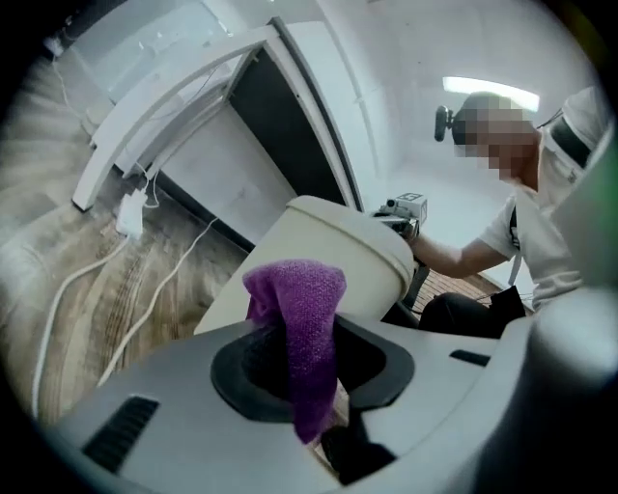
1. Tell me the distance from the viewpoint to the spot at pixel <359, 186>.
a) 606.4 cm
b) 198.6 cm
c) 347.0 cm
b
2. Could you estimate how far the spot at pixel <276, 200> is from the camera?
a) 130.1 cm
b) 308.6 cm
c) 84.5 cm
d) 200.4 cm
a
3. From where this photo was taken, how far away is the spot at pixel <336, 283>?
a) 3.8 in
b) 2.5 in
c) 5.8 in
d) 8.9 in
a
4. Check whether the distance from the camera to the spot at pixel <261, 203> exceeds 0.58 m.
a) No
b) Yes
b
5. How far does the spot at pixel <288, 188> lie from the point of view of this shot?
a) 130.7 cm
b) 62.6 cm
a
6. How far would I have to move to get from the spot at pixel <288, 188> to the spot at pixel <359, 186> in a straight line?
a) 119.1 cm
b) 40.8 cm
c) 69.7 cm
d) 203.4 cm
a
